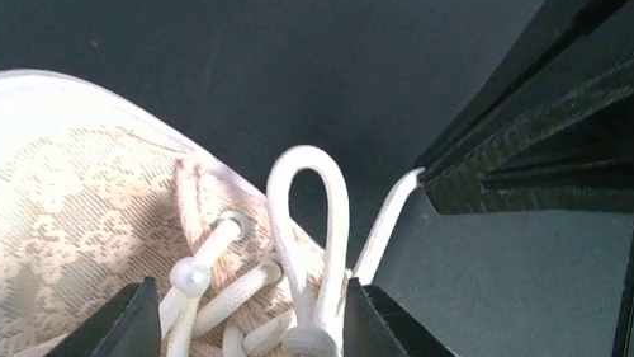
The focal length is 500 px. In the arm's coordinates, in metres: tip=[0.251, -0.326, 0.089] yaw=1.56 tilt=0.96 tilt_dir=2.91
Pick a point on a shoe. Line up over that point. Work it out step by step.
Shoe: pixel (32, 195)
Going straight down, the gripper lands at: (218, 327)
Offset right in the image ≈ -0.047 m
Offset up in the image ≈ 0.029 m
Image right, in the arm's axes = (cos(yaw), sin(yaw)) = (cos(1.56), sin(1.56)) = (0.011, 1.000)
Image up, in the arm's axes = (-sin(yaw), cos(yaw)) = (-1.000, 0.011)
Move = offset right × image right + offset up × image up = -0.047 × (0.011, 1.000) + 0.029 × (-1.000, 0.011) = (-0.030, -0.047) m
Target = tip + move = (0.251, -0.326) + (-0.030, -0.047) = (0.221, -0.373) m
Distance to move = √((-0.030)² + (-0.047)²) = 0.056 m
Already lined up (within 0.02 m)? 0.056 ≥ 0.02, so no
